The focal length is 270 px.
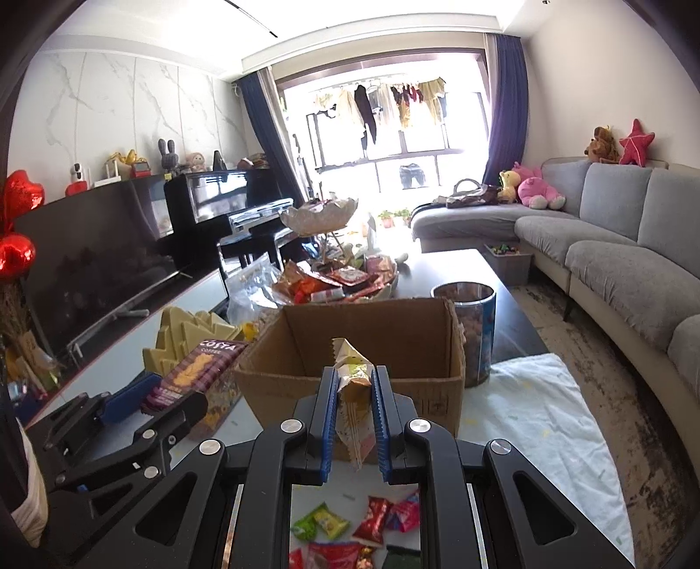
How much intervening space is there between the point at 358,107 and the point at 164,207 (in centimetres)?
244.2

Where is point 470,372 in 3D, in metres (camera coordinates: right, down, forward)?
(0.170, 0.103, 0.359)

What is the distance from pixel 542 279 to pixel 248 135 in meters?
3.185

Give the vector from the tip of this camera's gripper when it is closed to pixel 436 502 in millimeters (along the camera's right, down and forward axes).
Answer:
(17, 7, -85)

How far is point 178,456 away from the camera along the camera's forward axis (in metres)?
0.305

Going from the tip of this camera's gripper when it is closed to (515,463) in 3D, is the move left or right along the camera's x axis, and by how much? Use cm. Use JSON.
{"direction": "right", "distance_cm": 4.1}

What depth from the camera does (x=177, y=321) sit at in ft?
1.179

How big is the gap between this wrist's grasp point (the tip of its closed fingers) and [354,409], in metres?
0.021

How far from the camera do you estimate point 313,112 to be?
133.75 inches

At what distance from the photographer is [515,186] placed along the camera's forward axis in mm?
1952

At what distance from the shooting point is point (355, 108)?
2.667m

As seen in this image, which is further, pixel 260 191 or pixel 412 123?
pixel 412 123

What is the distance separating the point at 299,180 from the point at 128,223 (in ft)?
5.767

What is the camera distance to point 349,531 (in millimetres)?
204

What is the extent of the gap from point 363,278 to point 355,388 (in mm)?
474

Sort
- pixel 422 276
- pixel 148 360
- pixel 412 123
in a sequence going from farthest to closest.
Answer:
pixel 412 123 > pixel 422 276 > pixel 148 360

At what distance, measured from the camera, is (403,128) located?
9.304ft

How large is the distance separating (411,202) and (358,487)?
4157mm

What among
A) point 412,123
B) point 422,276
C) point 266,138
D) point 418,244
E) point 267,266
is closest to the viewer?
point 267,266

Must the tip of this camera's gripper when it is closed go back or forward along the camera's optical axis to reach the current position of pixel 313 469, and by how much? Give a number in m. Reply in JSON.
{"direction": "back", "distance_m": 0.069}

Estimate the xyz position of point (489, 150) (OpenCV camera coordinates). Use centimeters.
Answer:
(132.0, -146.4, 208.3)

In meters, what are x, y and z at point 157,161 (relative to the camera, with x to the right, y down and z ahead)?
(-1.451, -1.031, 1.395)

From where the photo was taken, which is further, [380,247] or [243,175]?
[243,175]

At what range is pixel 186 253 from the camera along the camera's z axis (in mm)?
1644

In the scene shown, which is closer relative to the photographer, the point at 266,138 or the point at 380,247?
the point at 380,247

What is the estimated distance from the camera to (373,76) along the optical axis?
2401mm

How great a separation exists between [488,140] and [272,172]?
7.316 ft
